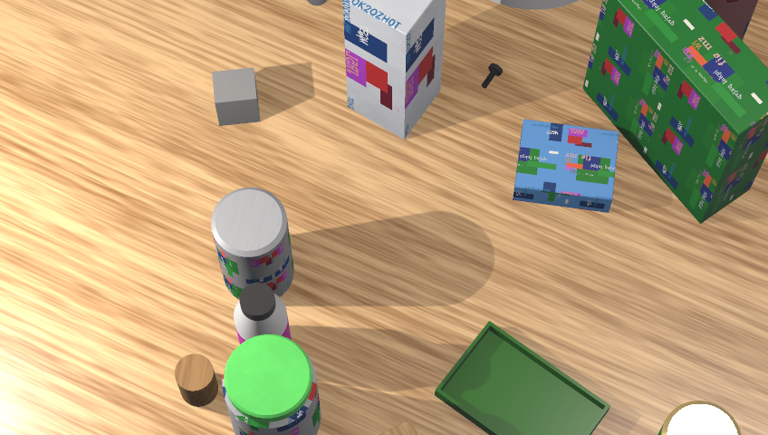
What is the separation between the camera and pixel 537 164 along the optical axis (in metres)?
1.534

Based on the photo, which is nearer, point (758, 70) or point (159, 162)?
point (758, 70)

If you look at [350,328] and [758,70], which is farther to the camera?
[350,328]

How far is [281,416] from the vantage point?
1343mm

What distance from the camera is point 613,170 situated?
5.024ft

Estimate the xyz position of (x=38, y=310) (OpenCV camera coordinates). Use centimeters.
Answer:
(-31.8, 8.6, 150.8)

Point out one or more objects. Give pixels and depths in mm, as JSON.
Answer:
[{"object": "tray", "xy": [517, 391], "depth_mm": 1472}, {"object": "can", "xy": [253, 240], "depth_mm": 1403}]

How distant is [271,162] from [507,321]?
27.5 centimetres

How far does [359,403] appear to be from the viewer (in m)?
1.471

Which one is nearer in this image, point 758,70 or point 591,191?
point 758,70

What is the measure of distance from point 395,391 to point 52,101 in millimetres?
445

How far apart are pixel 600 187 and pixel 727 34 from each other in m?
0.197

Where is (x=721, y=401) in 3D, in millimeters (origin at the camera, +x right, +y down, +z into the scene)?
(303, 166, 1471)

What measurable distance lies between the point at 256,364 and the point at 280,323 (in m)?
0.058

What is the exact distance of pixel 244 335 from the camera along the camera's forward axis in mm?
1406

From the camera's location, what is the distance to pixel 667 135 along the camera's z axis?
1.492 metres

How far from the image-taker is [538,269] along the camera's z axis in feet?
4.999

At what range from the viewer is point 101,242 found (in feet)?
5.038
